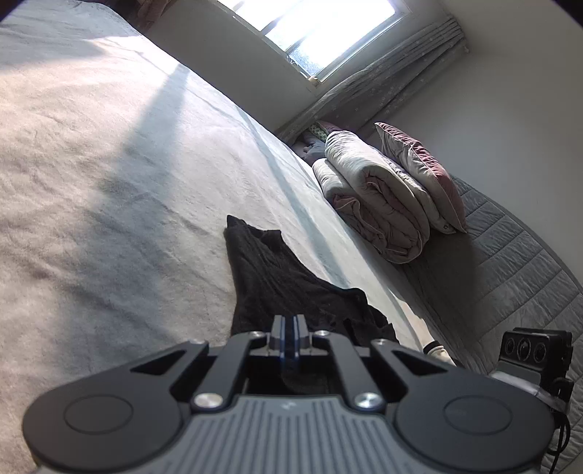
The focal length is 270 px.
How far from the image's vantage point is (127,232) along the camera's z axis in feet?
0.537

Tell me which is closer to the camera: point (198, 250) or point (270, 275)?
point (198, 250)

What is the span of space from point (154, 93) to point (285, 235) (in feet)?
1.210

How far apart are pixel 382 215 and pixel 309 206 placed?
0.455 metres

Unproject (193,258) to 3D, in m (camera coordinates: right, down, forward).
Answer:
(-0.073, 0.001, 0.204)

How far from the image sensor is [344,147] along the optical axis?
3.651ft

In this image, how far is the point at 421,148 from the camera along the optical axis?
1.100 meters

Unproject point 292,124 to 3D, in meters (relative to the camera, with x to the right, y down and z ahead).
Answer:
(0.045, -1.108, 2.091)

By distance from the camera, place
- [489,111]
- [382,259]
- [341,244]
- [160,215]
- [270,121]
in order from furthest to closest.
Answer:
[270,121] > [489,111] > [382,259] > [341,244] > [160,215]

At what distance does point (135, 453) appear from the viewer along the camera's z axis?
0.131ft

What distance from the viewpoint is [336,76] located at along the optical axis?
1.970 m

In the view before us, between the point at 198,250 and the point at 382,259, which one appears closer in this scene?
the point at 198,250

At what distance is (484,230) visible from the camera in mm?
1070

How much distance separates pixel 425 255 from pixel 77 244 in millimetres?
1315

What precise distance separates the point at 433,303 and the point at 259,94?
79.58 inches

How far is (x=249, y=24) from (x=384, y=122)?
1.513m

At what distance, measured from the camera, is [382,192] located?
3.173ft

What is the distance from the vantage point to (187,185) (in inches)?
10.87

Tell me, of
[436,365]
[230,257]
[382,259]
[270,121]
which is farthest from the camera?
[270,121]

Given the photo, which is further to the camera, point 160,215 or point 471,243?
point 471,243

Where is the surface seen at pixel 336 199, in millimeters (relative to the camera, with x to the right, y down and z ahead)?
(181, -213, 989)

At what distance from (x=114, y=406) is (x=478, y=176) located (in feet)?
5.901

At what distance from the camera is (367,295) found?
0.521 meters
